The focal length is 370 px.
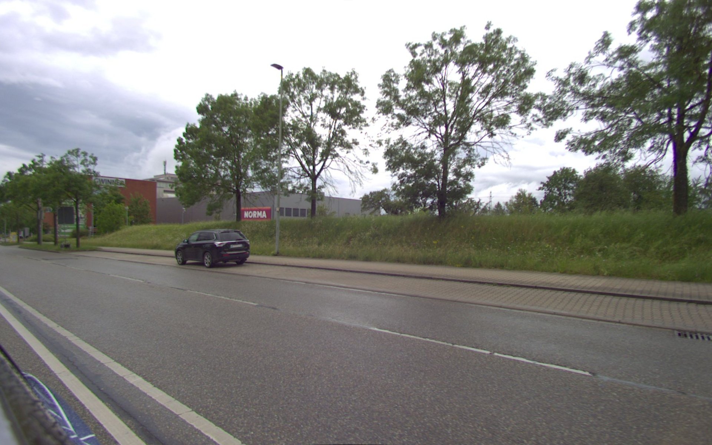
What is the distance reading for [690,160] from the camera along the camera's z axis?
1408 cm

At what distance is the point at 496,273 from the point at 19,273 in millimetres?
17695

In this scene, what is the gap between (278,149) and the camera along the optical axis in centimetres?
2351

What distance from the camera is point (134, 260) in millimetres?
22173

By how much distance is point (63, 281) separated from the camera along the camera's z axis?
462 inches

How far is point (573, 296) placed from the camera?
28.0 ft

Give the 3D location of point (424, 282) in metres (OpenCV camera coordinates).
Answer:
(2.23, 1.78, 11.09)

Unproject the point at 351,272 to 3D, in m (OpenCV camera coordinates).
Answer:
(0.05, 1.79, 13.49)

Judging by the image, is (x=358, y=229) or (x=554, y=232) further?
(x=358, y=229)

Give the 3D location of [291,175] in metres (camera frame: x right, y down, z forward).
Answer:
(-4.07, -3.02, 25.38)

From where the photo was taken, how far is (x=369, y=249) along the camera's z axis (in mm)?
17054

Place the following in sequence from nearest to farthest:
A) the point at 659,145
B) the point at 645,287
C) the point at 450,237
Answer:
the point at 645,287, the point at 659,145, the point at 450,237

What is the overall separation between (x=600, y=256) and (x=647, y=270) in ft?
6.96

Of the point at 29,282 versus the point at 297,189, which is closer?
the point at 29,282

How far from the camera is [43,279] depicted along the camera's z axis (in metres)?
12.1

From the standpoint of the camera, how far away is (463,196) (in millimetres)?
18166

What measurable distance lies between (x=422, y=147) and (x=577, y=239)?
7.86 m

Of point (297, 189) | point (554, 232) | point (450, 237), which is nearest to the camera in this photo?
point (554, 232)

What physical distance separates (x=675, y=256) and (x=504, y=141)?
10230 mm

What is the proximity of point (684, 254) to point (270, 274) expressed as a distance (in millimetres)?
13956

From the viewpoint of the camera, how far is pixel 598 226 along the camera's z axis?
14.5 meters

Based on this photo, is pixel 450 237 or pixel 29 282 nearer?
pixel 29 282

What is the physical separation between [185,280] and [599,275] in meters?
13.0
